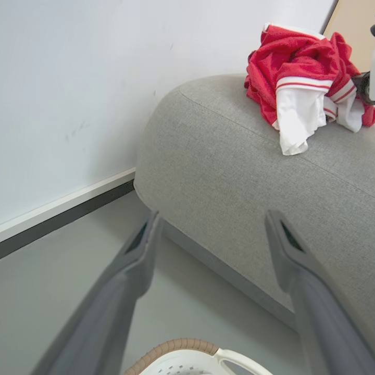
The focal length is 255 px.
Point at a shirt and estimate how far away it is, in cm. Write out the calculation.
Position in the image: (301, 68)
Endpoints: (257, 103), (349, 60)
Span in pixels = sqrt((349 - 257)^2 + (103 - 60)^2) = 102 px
True span ≈ 14.5 cm
Distance = focal length * true span / span in pixels = 255 * 14.5 / 102 = 36.2 cm
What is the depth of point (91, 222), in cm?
55.5
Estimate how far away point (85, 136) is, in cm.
46.5
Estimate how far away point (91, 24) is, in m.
0.365
